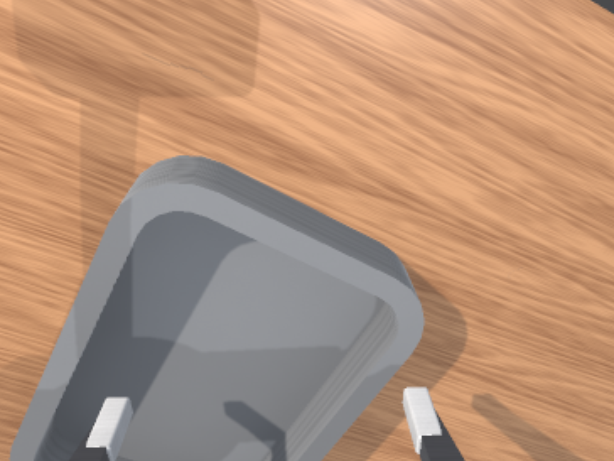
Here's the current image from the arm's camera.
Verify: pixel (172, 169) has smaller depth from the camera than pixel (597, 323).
Yep
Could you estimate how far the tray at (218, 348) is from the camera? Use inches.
7.0 inches
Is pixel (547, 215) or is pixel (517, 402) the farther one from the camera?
Pixel (517, 402)
